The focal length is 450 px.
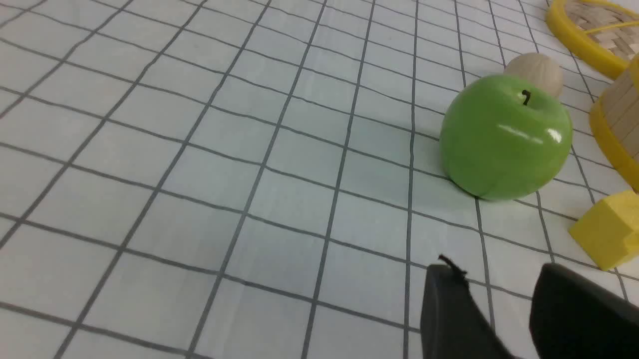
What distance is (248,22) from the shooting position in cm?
37.6

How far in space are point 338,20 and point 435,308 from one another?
37.6 centimetres

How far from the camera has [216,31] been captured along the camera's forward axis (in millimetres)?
354

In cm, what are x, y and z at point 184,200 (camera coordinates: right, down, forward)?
(-7.2, 0.8, 23.8)

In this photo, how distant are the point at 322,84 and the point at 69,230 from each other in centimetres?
20.4

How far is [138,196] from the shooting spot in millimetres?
232

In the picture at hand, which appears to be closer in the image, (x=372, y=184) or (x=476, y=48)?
(x=372, y=184)

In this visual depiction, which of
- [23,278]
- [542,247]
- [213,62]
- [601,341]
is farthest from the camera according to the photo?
[213,62]

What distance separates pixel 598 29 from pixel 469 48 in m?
0.21

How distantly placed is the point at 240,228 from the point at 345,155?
95 mm

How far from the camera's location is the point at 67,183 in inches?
8.89

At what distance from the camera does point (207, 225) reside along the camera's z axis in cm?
23.1

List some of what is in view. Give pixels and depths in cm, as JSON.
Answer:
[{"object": "green apple", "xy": [505, 137], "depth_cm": 26.9}]

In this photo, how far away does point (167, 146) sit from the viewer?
0.852 ft

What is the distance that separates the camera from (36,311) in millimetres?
183

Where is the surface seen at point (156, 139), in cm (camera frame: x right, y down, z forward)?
(-9.6, -2.6, 26.1)

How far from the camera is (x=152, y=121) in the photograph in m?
0.27

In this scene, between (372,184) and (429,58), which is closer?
(372,184)
